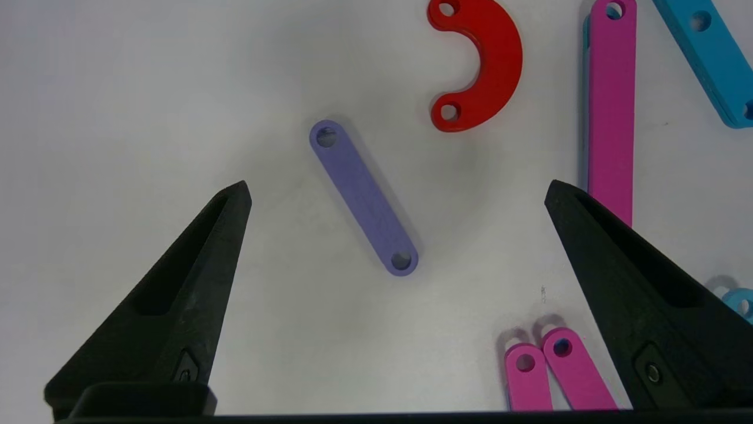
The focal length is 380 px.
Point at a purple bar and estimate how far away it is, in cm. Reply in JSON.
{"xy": [363, 196], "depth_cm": 18.8}
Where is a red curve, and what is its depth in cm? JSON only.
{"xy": [482, 65], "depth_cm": 18.8}
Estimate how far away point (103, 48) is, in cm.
19.3
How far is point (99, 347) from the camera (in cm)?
6.7
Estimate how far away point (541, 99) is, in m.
0.19
